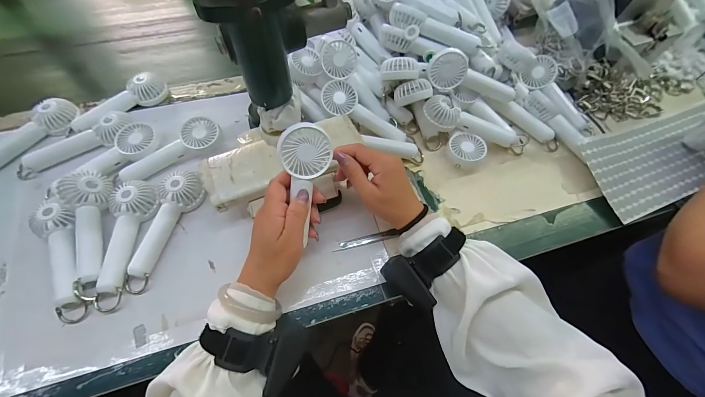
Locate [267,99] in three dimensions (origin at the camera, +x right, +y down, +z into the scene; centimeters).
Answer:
(-8.3, -9.7, 29.1)

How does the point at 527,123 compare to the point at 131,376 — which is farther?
the point at 527,123

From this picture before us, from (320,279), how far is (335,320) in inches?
24.29

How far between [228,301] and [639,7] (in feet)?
2.575

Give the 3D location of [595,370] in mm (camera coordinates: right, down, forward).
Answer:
(216, 152, 263)

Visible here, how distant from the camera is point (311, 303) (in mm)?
366

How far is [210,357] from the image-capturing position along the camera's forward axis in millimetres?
284

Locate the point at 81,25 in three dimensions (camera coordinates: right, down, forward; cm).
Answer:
(-68.2, -43.6, 74.7)

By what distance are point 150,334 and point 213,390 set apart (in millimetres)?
133

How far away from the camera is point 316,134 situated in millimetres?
309

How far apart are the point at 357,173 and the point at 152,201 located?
286 millimetres

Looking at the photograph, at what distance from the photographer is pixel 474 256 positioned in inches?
13.16

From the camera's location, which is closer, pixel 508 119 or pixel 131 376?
pixel 131 376

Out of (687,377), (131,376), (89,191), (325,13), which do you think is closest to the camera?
(325,13)

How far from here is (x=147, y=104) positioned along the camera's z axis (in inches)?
19.40

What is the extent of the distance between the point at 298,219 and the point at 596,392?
0.997 ft

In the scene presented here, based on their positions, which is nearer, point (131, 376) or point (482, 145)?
point (131, 376)

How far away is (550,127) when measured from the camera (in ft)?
1.595

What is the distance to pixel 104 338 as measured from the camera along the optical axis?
1.118 ft

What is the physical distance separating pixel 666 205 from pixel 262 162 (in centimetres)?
59.7

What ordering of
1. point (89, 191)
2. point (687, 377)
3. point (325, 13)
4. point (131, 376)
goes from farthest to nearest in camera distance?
point (687, 377) > point (89, 191) > point (131, 376) > point (325, 13)

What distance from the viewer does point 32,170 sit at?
0.427 metres

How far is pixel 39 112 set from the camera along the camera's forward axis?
17.39 inches
